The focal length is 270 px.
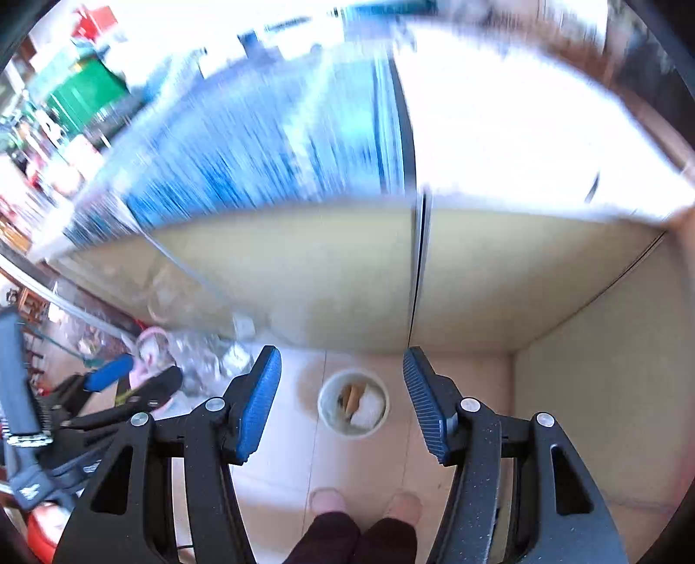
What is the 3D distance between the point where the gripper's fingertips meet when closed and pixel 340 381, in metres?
0.581

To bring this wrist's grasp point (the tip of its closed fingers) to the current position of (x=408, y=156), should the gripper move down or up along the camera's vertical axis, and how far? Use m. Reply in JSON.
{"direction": "up", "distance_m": 0.107}

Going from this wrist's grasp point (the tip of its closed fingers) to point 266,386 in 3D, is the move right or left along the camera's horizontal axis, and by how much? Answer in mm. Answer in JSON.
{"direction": "left", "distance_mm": 29}

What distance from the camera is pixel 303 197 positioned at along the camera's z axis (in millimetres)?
159

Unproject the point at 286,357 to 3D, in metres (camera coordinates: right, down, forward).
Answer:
(-0.184, 0.240, 0.878)

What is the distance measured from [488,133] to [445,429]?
0.160 metres

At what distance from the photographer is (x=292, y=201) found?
0.544ft

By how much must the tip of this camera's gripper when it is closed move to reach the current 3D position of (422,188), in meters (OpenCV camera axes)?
(0.045, -0.092, 0.009)

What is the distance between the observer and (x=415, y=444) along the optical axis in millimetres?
676

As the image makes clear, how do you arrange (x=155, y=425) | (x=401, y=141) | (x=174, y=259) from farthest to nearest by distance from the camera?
(x=174, y=259) > (x=401, y=141) > (x=155, y=425)

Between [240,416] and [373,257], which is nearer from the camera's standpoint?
[240,416]

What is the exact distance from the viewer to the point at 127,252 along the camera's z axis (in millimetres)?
293

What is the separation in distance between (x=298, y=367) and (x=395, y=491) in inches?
20.48

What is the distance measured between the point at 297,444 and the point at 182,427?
2.700 ft

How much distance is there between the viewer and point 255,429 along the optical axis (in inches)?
3.02

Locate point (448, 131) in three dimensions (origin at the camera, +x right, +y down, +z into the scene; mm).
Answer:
(65, -94, 132)

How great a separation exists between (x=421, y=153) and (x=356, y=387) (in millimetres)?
631

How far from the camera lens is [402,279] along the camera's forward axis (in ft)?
0.958

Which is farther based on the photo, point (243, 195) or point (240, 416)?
point (243, 195)

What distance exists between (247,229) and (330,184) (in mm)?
106

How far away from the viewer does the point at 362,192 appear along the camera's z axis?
0.150 metres

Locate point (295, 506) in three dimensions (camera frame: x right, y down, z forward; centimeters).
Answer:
(-14.5, 71.2, 64.2)

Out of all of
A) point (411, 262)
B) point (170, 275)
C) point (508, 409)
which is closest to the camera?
point (411, 262)

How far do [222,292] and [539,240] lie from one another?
43.6 cm

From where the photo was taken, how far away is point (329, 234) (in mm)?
227

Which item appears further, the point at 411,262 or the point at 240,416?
the point at 411,262

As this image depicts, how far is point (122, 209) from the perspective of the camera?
193 millimetres
